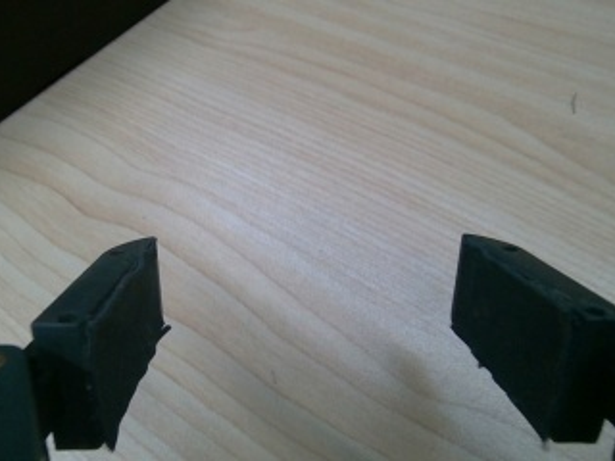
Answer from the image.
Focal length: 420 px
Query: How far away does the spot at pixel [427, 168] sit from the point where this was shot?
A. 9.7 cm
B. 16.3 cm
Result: B
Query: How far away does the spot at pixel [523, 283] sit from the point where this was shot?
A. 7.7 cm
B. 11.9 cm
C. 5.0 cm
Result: A
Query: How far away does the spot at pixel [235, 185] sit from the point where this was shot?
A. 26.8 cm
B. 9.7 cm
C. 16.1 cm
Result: C
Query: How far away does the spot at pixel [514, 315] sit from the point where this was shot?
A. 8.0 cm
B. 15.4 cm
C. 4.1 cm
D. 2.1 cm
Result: A
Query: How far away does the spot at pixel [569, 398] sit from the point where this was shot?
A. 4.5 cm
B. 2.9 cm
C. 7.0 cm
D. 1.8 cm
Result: C
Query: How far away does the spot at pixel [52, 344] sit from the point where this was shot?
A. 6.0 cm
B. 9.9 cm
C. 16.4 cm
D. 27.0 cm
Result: A
